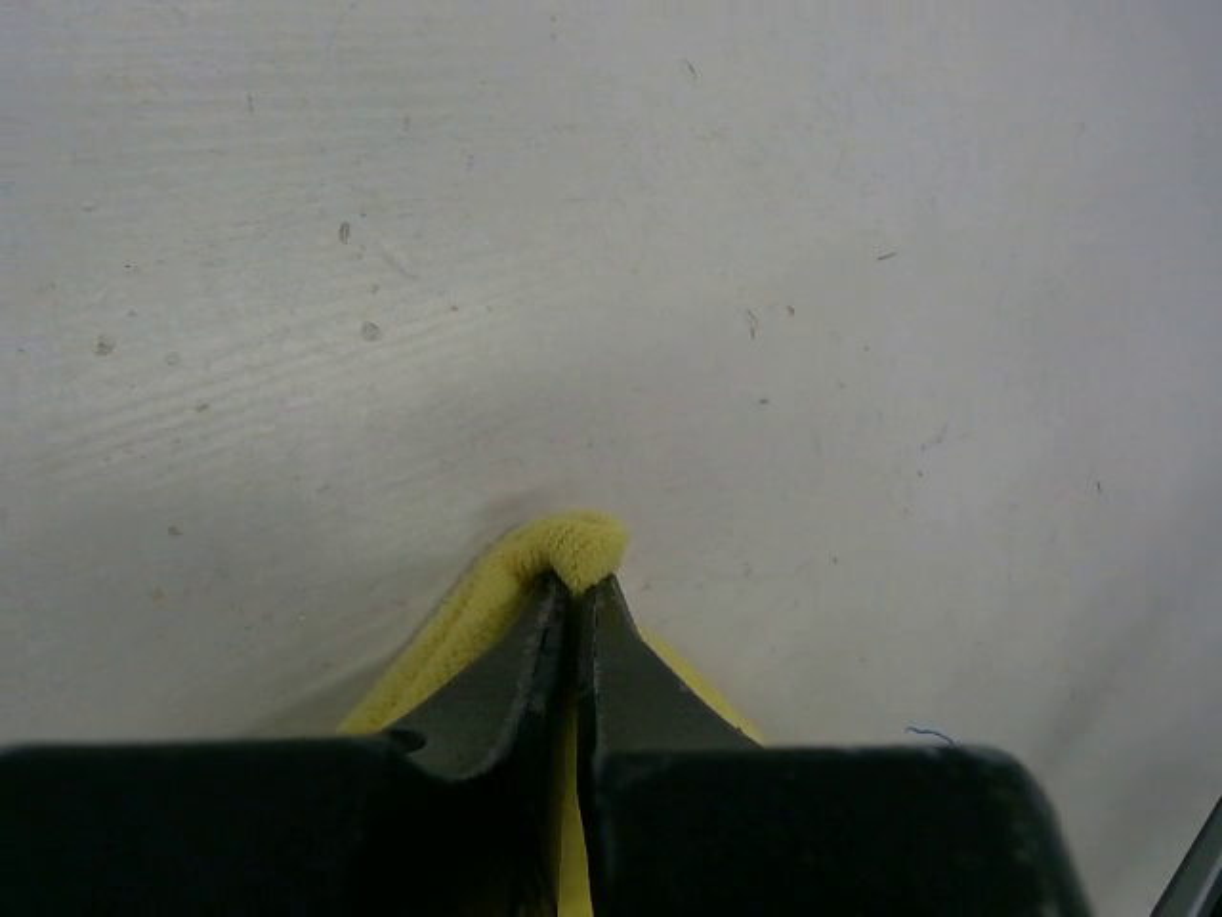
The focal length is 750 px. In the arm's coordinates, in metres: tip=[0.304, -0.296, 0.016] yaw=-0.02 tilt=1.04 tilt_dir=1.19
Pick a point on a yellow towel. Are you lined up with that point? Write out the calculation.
Yellow towel: pixel (579, 545)
Where the gripper would land, going straight down: (560, 584)
Error right in the picture: about -0.004 m
Error up in the picture: about 0.009 m
Picture right, in the arm's axes = (cos(yaw), sin(yaw)) = (cos(-0.02), sin(-0.02)) = (1.000, -0.020)
Picture up, in the arm's axes = (-sin(yaw), cos(yaw)) = (0.020, 1.000)
Move = error right * picture right + error up * picture up = -0.004 * (1.000, -0.020) + 0.009 * (0.020, 1.000) = (-0.004, 0.009) m
Goal = tip + move = (0.304, -0.296) + (-0.004, 0.009) = (0.300, -0.287) m
Distance to move = sqrt((-0.004)^2 + 0.009^2) = 0.010 m
Lined up (within 0.02 m)? 0.010 < 0.02, so yes
